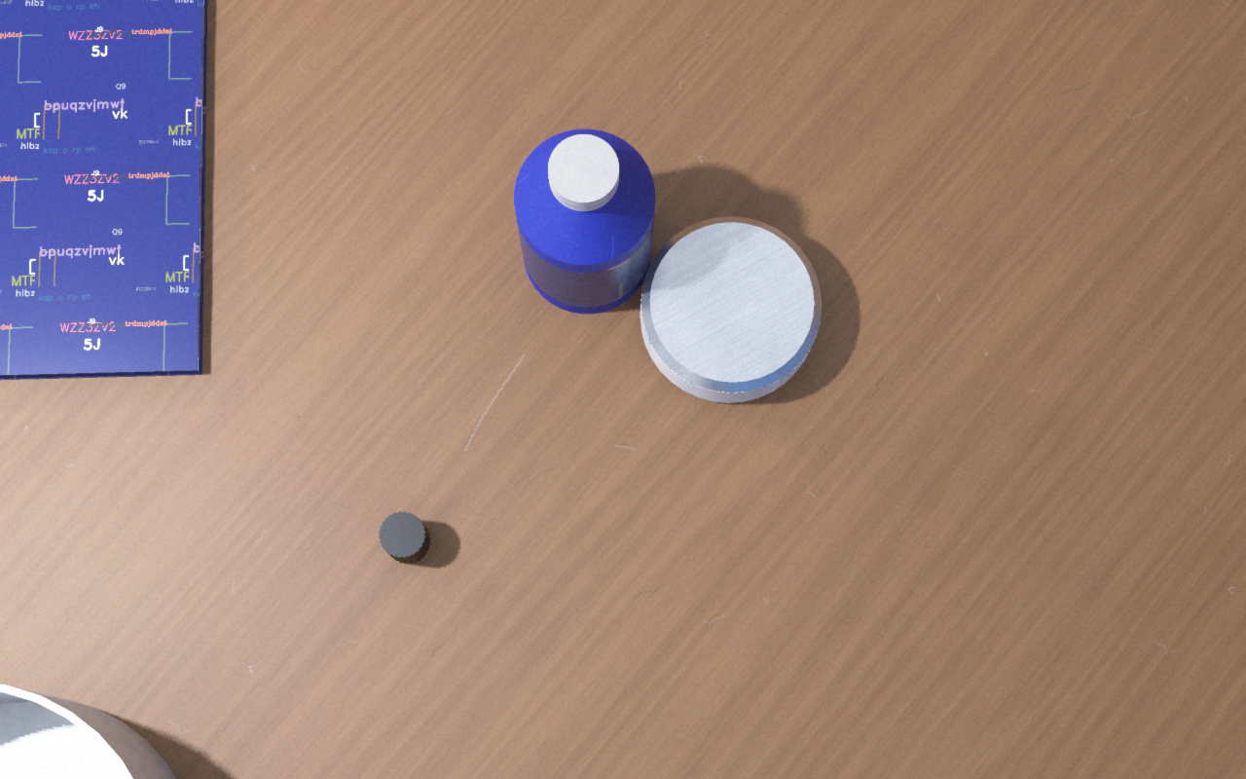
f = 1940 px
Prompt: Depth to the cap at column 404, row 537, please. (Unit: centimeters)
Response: The cap at column 404, row 537 sits about 89.1 cm away.

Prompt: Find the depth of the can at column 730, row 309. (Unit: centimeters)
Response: About 90.6 cm.

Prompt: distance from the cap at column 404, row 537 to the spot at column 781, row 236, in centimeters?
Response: They're about 22.6 cm apart.

